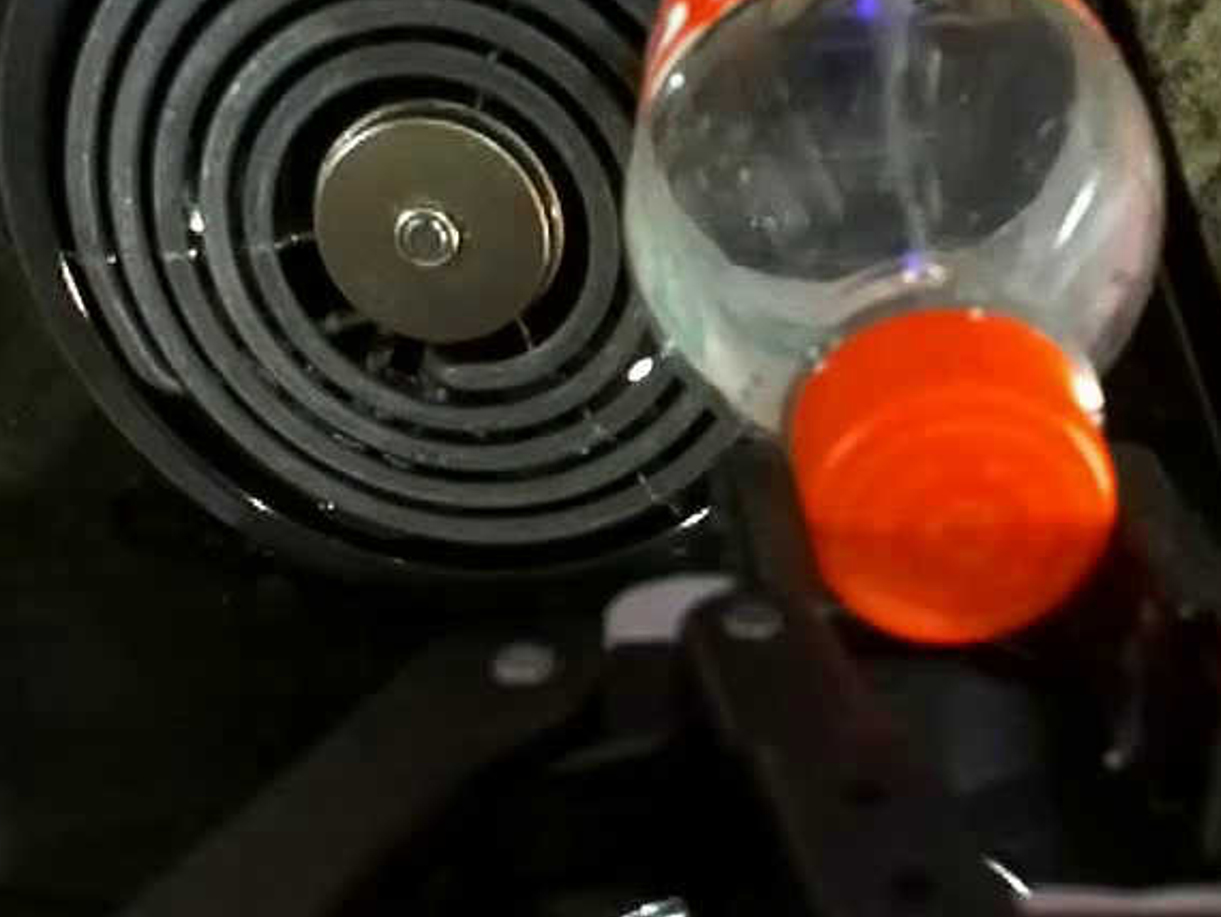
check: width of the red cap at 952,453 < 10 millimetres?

no

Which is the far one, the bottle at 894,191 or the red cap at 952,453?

the bottle

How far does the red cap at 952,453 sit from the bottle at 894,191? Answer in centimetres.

4.0 centimetres

